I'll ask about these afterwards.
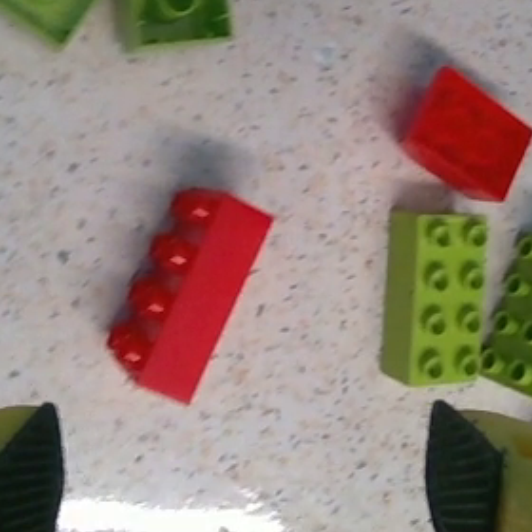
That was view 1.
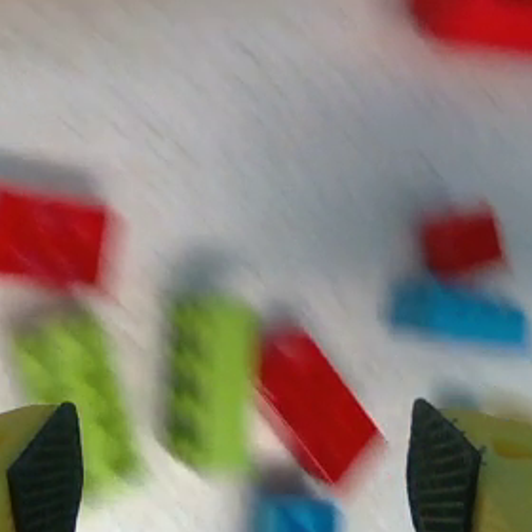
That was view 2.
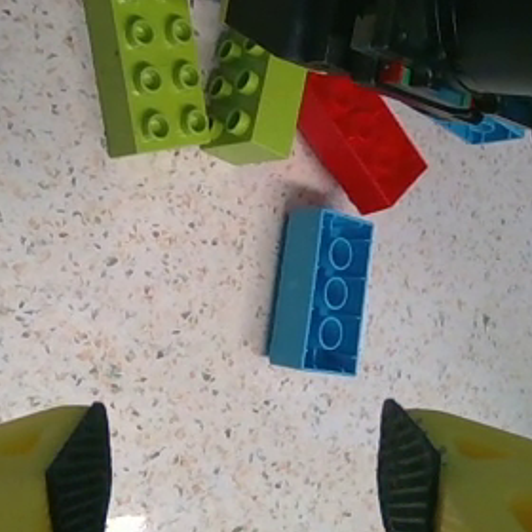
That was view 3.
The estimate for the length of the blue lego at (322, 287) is 6.5 cm.
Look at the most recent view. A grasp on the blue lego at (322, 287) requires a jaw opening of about 3.8 cm.
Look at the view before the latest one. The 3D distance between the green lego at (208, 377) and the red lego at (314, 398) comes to 5.6 cm.
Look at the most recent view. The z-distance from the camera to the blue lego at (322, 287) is 29.6 cm.
